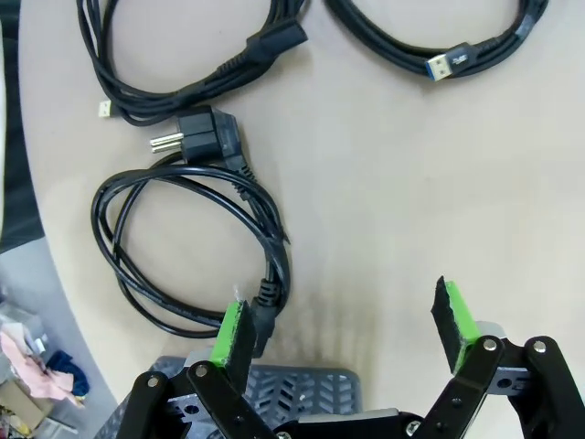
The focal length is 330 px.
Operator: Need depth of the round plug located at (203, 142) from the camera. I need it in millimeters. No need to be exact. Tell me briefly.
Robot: 183 mm or so.
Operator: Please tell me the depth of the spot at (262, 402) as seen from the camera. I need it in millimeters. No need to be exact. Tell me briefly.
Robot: Close to 232 mm.
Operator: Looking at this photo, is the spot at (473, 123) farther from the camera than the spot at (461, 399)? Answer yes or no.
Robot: yes
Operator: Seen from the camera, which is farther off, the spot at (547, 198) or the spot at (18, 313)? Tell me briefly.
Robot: The spot at (18, 313) lies farther out.
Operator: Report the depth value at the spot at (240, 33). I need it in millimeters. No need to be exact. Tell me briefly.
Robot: Roughly 188 mm from the viewpoint.
